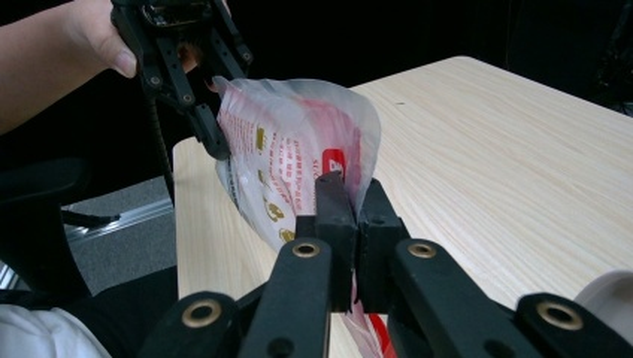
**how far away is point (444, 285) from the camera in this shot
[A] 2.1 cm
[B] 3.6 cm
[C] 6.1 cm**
C

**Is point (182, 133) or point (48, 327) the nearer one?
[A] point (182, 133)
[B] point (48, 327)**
B

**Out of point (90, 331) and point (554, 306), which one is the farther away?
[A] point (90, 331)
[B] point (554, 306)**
A

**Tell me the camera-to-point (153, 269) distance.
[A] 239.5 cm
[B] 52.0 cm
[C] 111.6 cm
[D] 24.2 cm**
C

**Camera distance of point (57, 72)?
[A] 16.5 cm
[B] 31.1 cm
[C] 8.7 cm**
B

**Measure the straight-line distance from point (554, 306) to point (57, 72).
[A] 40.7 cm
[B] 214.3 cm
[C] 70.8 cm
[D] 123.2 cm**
A

